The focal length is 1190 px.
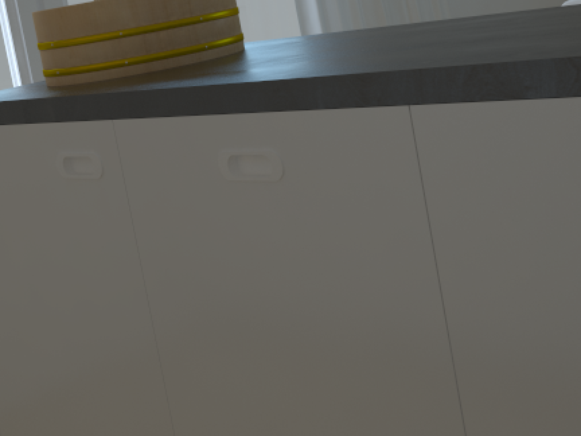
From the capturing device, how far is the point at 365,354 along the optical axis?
59.3 inches

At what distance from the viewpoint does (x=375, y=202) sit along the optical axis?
142 centimetres

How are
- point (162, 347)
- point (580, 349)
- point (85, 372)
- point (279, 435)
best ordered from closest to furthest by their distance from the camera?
point (580, 349) < point (279, 435) < point (162, 347) < point (85, 372)

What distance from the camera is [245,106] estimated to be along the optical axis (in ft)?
5.08

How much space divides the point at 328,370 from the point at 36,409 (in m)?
0.82

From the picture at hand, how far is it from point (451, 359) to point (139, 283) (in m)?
0.61

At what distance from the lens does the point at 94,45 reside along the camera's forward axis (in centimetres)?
206

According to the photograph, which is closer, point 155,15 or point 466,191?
point 466,191

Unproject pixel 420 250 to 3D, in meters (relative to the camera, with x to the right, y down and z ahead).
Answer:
(0.15, 0.04, 1.39)

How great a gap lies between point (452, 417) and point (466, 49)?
44cm

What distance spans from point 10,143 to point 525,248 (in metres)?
1.06

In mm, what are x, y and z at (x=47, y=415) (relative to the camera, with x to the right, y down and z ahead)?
(-424, 341, 2173)

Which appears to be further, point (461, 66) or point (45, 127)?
point (45, 127)

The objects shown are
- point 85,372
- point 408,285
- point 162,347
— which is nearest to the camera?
point 408,285

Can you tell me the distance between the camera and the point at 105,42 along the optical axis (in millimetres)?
2055

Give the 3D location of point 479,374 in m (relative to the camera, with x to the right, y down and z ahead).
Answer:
(0.21, 0.18, 1.37)

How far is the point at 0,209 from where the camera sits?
2.11 metres

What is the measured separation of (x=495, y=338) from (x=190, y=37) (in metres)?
0.96

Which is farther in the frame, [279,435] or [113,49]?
[113,49]

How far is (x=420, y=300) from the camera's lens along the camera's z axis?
1.41 meters

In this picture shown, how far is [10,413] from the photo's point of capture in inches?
89.8

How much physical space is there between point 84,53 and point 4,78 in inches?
61.7

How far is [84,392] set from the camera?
2.06 m
